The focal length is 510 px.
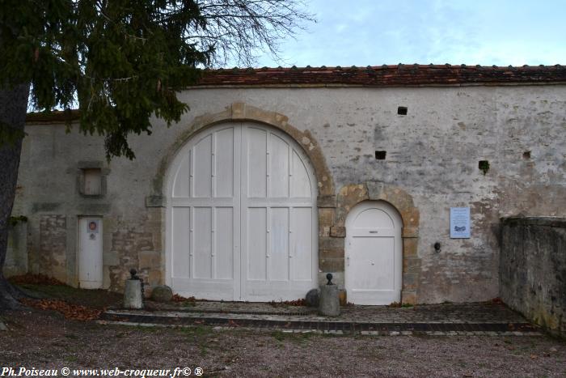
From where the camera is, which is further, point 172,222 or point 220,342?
point 172,222

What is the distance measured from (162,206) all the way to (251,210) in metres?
1.79

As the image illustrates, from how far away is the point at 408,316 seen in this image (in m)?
8.92

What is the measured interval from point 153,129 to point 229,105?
1.63 m

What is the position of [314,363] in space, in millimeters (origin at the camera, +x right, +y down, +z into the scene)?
(374, 2089, 6176)

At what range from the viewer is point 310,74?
33.2 ft

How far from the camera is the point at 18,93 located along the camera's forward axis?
25.5ft

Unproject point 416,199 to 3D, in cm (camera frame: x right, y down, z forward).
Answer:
(256, 20, 989)

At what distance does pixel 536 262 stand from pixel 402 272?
2489 millimetres

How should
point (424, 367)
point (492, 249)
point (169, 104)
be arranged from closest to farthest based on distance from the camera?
point (424, 367), point (169, 104), point (492, 249)

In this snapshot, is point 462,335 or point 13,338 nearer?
point 13,338

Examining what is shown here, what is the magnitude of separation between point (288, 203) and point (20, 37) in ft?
18.7

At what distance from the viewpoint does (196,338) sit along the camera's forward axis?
7.19m

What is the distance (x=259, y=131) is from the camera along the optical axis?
10.3m

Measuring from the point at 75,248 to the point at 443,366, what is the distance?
777 cm

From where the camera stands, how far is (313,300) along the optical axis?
388 inches

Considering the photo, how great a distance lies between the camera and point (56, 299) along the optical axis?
9031mm

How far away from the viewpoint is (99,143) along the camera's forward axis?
10695 mm

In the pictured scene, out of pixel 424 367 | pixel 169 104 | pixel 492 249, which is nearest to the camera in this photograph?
pixel 424 367

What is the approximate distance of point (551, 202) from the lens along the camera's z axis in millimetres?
9867

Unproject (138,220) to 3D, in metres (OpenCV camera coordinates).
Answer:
(-2.91, 0.64, 10.38)

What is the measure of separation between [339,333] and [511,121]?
17.7 ft
